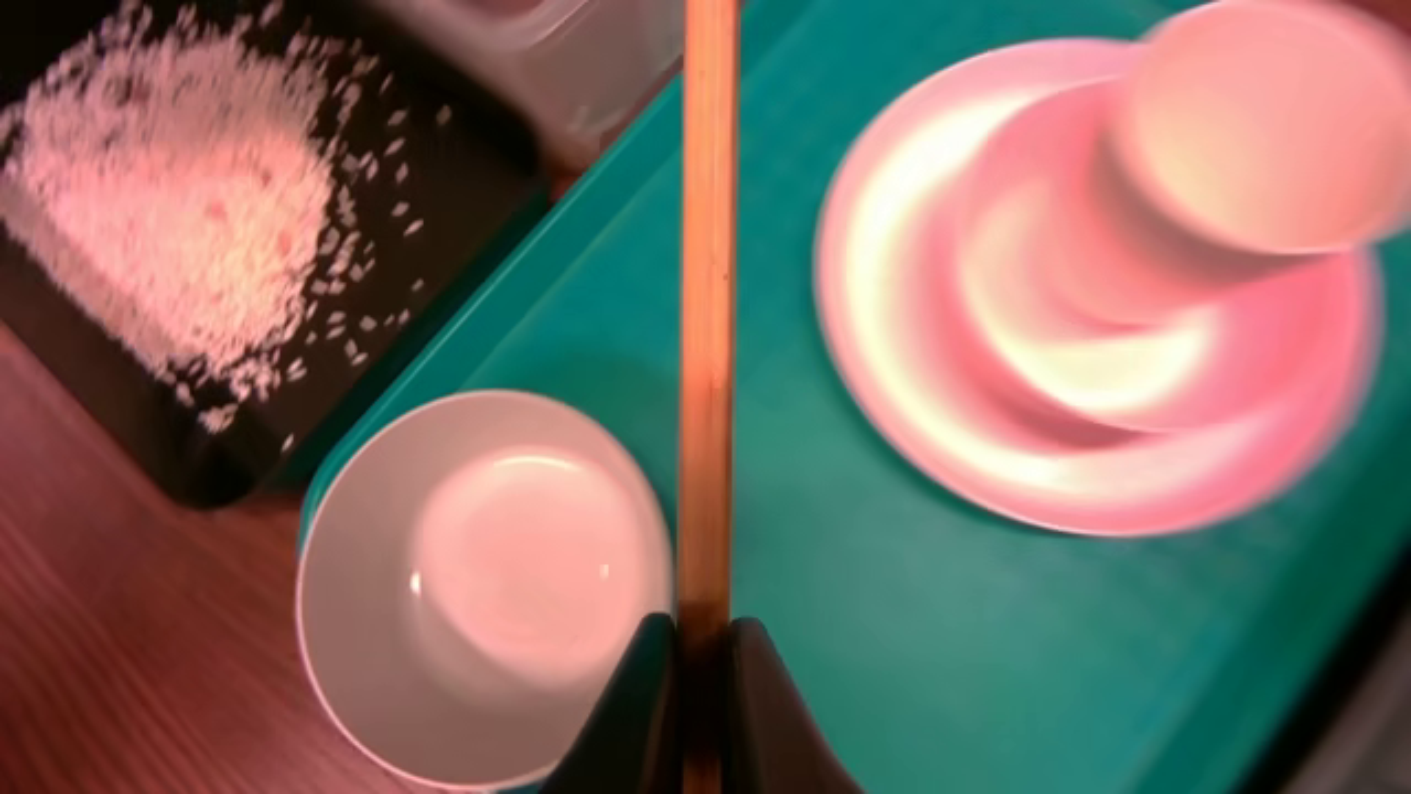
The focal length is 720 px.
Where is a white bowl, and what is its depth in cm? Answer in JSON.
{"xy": [488, 563], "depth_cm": 26.5}
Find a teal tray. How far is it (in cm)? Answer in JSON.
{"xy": [1026, 660], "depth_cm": 24.3}
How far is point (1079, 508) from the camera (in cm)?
23.7
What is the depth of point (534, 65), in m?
0.225
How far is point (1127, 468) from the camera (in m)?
0.242
